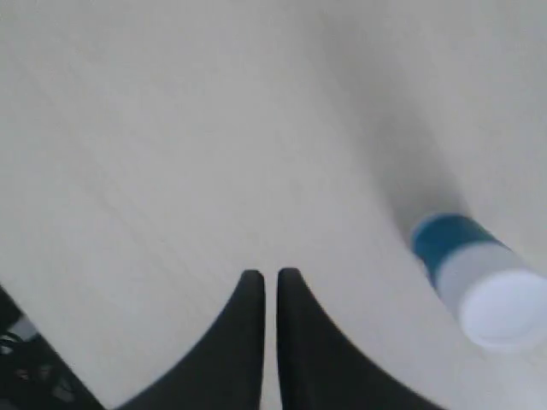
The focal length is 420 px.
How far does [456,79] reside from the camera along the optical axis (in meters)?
0.208

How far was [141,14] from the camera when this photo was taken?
0.205m

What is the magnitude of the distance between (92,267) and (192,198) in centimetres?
7.1

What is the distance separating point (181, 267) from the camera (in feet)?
0.785

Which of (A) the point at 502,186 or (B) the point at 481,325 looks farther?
(A) the point at 502,186

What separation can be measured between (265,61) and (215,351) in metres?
0.162

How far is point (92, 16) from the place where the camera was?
8.12 inches

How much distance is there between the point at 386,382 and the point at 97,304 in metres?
0.218

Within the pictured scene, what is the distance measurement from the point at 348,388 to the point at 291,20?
0.585 ft

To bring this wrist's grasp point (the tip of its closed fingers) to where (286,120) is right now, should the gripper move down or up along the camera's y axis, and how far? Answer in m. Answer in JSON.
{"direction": "up", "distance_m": 0.066}

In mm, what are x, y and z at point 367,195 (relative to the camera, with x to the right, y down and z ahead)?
(51, 4, 226)

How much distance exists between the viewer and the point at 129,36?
20.8 centimetres

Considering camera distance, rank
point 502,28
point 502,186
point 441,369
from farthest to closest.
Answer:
1. point 441,369
2. point 502,186
3. point 502,28

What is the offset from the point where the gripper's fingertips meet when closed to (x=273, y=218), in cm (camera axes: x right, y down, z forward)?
(0.1, -1.5, 11.0)

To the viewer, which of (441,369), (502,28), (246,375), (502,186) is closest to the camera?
(246,375)

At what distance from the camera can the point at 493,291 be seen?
6.24 inches

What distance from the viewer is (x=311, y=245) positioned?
23.5 cm

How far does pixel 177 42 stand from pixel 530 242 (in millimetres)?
214

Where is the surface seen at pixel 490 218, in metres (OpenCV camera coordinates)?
(0.117, 0.017, 0.228)

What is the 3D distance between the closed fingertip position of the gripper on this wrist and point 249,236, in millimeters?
114

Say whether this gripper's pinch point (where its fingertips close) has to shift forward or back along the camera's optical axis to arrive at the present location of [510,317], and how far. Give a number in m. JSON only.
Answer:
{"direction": "forward", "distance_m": 0.042}

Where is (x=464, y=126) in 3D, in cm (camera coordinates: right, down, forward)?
(9.7, -3.1, 21.4)

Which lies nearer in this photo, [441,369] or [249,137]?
[249,137]

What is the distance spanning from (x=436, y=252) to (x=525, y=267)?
0.041 metres

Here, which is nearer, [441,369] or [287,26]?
[287,26]

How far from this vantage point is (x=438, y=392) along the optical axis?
0.844ft

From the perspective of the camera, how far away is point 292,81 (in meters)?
0.211
